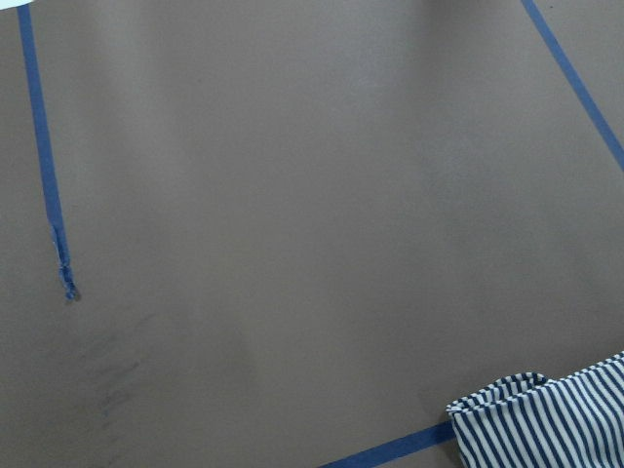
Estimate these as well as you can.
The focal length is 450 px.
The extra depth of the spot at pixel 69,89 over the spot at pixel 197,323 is 55mm.
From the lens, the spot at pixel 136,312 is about 292mm away.
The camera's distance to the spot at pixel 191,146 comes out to 330mm.
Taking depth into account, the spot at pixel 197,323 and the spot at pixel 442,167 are 200mm apart.
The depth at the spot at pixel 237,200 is 317mm.
